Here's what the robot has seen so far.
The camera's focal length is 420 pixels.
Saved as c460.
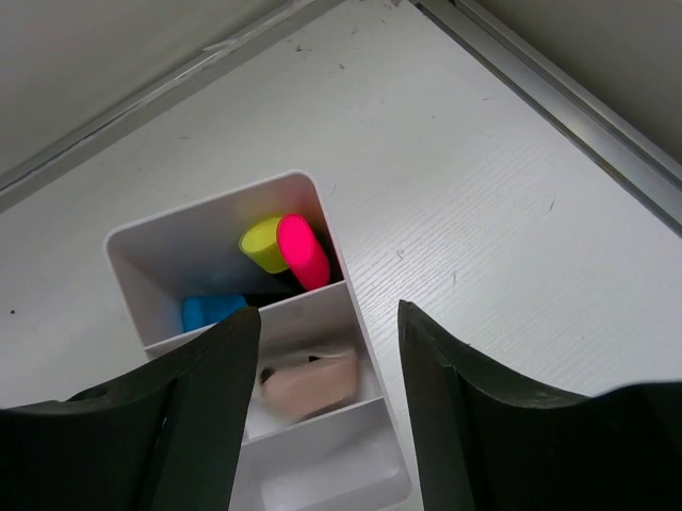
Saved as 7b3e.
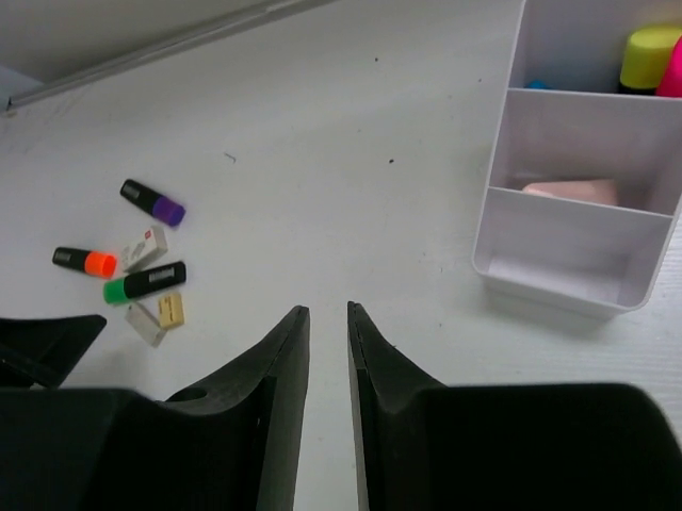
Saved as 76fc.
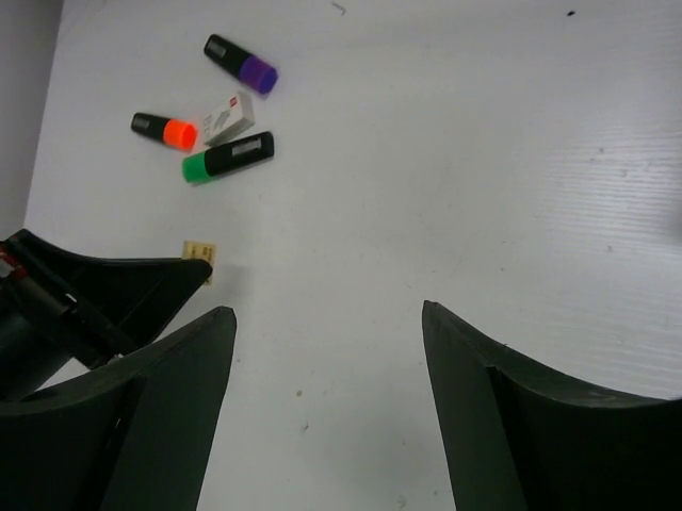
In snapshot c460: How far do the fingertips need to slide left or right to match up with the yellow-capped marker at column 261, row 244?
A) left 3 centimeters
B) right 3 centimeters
A
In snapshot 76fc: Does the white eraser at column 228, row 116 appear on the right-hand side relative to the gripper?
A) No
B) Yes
A
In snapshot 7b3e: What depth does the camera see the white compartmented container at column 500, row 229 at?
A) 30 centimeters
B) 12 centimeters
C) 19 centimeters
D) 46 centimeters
A
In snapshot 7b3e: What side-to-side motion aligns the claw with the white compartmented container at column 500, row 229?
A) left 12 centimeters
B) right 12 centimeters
B
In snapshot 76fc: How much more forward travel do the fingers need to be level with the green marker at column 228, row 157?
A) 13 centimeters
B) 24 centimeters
B
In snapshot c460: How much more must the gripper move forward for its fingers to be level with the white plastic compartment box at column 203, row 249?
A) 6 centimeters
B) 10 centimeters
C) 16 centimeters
A
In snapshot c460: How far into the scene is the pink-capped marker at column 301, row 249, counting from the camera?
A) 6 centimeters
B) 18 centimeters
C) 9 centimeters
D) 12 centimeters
B
